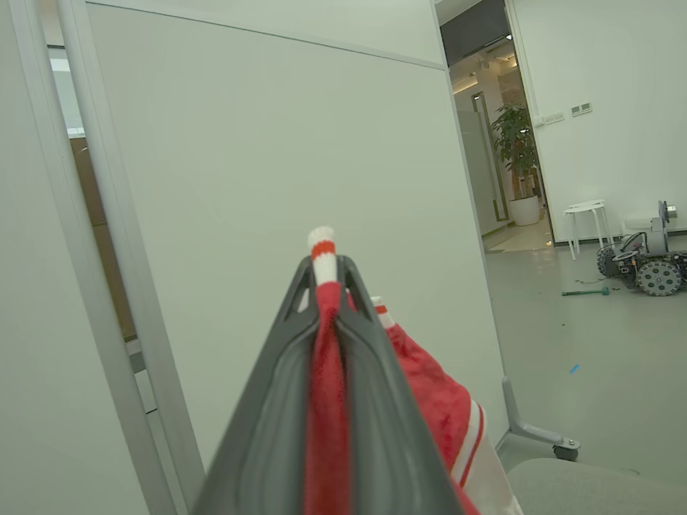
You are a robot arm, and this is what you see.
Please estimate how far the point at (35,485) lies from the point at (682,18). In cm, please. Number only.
396
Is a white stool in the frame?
yes
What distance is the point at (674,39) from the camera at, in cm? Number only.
254
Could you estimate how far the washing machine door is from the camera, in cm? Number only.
not in the image
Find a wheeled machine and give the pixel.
(657,263)
